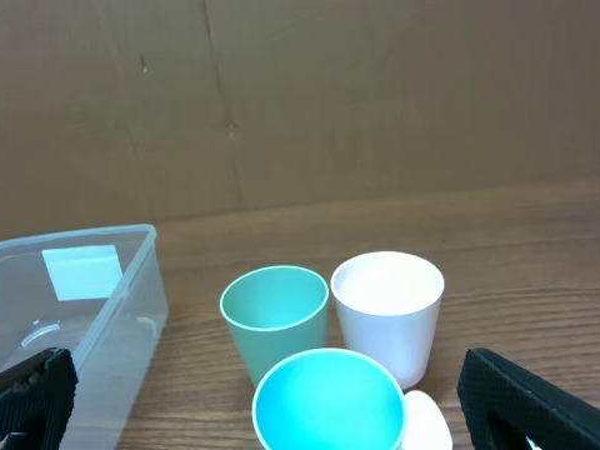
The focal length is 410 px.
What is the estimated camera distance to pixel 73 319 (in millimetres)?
420

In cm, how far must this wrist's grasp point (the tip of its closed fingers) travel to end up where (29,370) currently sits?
4.8

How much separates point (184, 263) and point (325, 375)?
0.321 m

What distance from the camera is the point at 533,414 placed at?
0.074 meters

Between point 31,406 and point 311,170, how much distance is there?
0.546 m

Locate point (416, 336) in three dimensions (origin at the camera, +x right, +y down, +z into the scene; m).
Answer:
(0.077, 0.075, 0.278)

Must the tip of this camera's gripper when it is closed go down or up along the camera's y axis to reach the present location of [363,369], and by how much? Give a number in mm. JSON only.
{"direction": "down", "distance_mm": 47}

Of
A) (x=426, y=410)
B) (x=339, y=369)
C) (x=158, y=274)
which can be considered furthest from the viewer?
(x=158, y=274)

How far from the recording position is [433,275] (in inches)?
11.67

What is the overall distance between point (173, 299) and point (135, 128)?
279 mm

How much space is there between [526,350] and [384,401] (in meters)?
0.172

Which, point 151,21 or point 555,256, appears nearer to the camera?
point 555,256

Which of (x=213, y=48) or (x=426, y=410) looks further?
(x=213, y=48)

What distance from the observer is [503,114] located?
1.869 feet

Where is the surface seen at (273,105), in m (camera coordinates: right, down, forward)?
(-0.038, -0.166, 0.561)

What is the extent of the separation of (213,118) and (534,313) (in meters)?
0.445

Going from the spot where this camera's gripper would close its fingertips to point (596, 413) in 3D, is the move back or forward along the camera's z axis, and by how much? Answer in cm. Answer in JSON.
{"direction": "back", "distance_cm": 2.7}

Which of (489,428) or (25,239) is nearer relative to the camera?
(489,428)

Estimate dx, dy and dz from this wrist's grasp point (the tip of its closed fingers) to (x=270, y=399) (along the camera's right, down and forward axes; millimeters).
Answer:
(-7, 62, 128)

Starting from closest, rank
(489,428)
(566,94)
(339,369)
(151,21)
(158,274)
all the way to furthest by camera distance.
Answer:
(489,428) < (339,369) < (158,274) < (151,21) < (566,94)

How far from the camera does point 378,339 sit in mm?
277

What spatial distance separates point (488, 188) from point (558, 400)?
587 mm

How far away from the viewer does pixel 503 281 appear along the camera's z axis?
0.413 meters

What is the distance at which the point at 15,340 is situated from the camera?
39.2cm

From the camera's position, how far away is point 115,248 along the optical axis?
0.391m

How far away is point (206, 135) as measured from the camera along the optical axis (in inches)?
22.83

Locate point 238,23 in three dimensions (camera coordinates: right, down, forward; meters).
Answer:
(-0.080, -0.260, 0.514)
